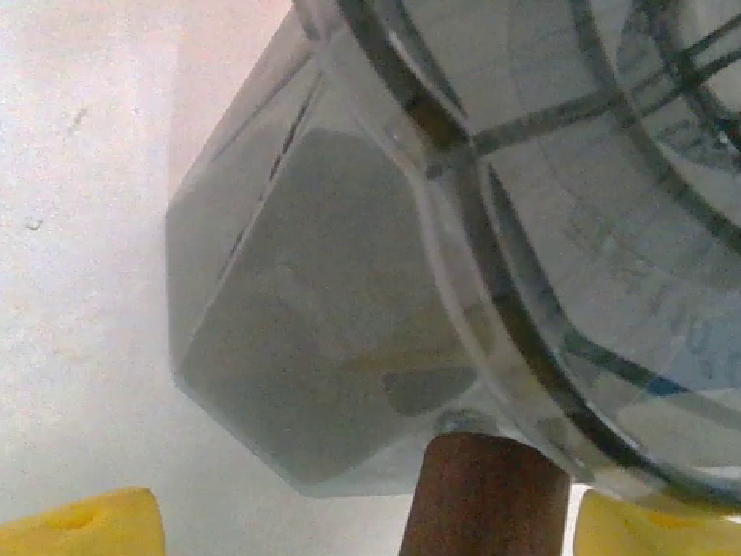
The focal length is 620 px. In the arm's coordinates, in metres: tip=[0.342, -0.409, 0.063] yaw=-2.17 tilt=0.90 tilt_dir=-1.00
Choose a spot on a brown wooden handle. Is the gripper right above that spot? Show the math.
Brown wooden handle: pixel (478, 545)
Where the gripper would land: (370, 520)
Gap right in the image ≈ 0.002 m
Gap up in the image ≈ -0.003 m
Image right, in the arm's axes = (cos(yaw), sin(yaw)) = (cos(-2.17), sin(-2.17)) = (-0.564, -0.826)
Image up, in the arm's axes = (-sin(yaw), cos(yaw)) = (0.826, -0.564)
Move = gap right · image right + gap up · image up = 0.002 · (-0.564, -0.826) + (-0.003) · (0.826, -0.564) = (-0.004, 0.000) m
New position = tip + move = (0.342, -0.409) + (-0.004, 0.000) = (0.338, -0.409) m
Length of the move = √((-0.004)² + 0.000²) = 0.004 m
Lined up (within 0.02 m)? 0.004 < 0.02, so yes
